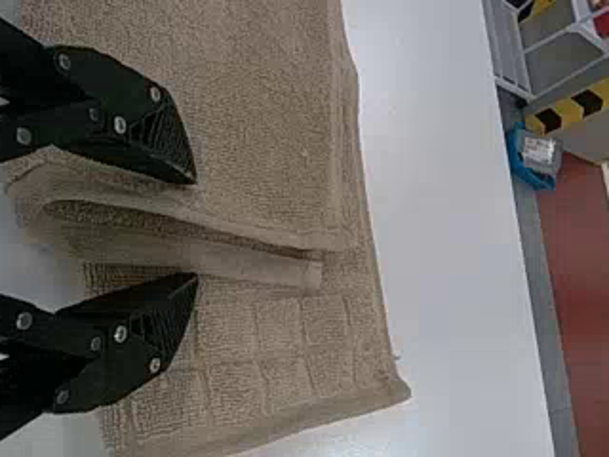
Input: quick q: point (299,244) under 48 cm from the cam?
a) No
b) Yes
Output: b
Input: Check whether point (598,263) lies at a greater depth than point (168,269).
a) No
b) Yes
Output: b
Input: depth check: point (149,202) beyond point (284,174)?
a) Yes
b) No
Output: b
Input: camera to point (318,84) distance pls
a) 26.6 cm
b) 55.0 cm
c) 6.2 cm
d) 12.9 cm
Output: a
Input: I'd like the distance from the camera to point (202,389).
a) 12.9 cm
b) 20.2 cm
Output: b
